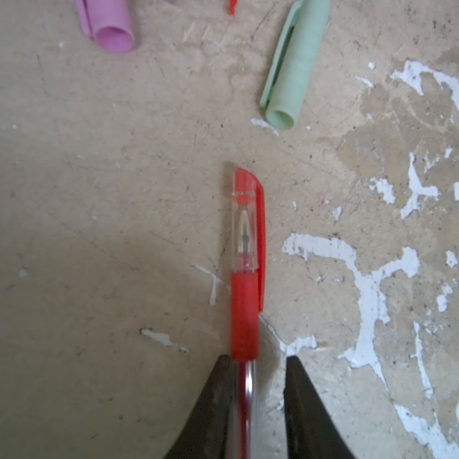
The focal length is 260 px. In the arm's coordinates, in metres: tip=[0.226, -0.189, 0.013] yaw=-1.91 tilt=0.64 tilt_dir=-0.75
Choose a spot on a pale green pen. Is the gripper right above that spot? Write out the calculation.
Pale green pen: pixel (301, 35)
Where the gripper would land: (255, 368)
Error right in the image ≈ 0.016 m
Error up in the image ≈ 0.125 m
Image right, in the arm's axes = (cos(yaw), sin(yaw)) = (cos(-1.91), sin(-1.91)) = (-0.333, -0.943)
Image up, in the arm's axes = (-sin(yaw), cos(yaw)) = (0.943, -0.333)
Move = error right * image right + error up * image up = 0.016 * (-0.333, -0.943) + 0.125 * (0.943, -0.333) = (0.113, -0.057) m
New position = tip + move = (0.226, -0.189) + (0.113, -0.057) = (0.339, -0.246) m
Distance to move = sqrt(0.113^2 + (-0.057)^2) = 0.127 m
Lined up (within 0.02 m)? 0.127 >= 0.02, so no
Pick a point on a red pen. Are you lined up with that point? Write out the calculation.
Red pen: pixel (248, 196)
Where the gripper would land: (255, 368)
Error right in the image ≈ -0.004 m
Error up in the image ≈ 0.062 m
Image right, in the arm's axes = (cos(yaw), sin(yaw)) = (cos(-1.91), sin(-1.91)) = (-0.333, -0.943)
Image up, in the arm's axes = (-sin(yaw), cos(yaw)) = (0.943, -0.333)
Move = error right * image right + error up * image up = -0.004 * (-0.333, -0.943) + 0.062 * (0.943, -0.333) = (0.060, -0.017) m
New position = tip + move = (0.226, -0.189) + (0.060, -0.017) = (0.286, -0.206) m
Distance to move = sqrt(0.060^2 + (-0.017)^2) = 0.062 m
Lined up (within 0.02 m)? 0.062 >= 0.02, so no
